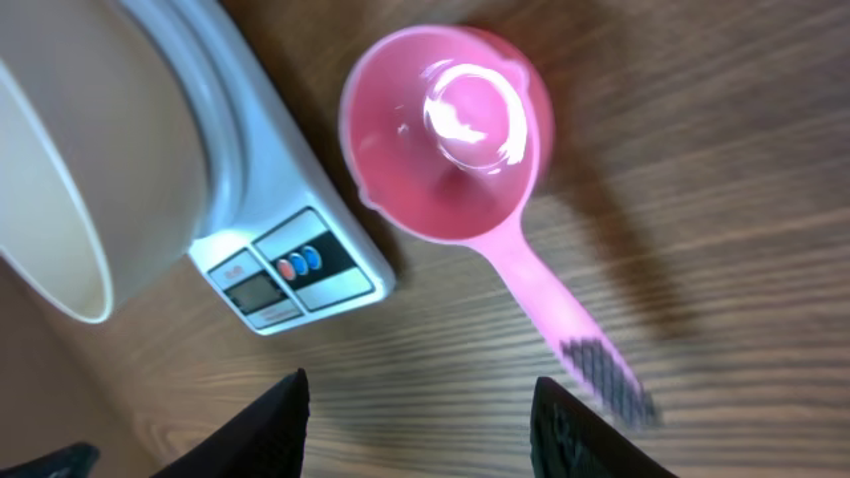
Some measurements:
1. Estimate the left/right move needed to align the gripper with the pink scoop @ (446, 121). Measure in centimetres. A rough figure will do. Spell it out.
one centimetre to the right
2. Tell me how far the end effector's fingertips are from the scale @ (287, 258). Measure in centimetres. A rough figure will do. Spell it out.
seventeen centimetres
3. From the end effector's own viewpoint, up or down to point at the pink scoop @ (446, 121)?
up
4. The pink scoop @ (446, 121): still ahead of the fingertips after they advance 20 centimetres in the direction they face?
no
